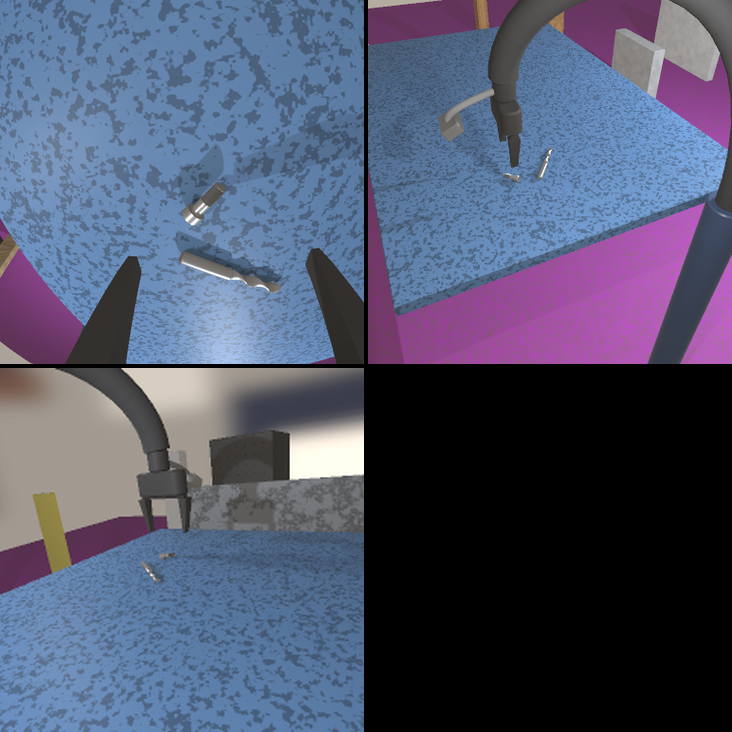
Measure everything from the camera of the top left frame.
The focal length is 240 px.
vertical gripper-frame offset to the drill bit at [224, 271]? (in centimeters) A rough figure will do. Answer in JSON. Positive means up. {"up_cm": -8}
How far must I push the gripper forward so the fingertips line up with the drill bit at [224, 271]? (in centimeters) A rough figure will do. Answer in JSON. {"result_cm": 6}
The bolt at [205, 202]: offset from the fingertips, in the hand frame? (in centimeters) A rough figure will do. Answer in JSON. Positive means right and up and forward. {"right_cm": -1, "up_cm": 0, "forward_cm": 6}
